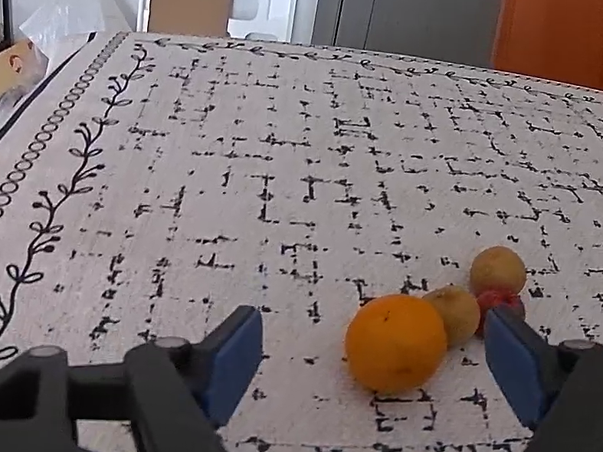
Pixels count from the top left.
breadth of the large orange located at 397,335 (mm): 38
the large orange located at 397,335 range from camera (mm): 201
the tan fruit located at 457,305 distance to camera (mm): 232
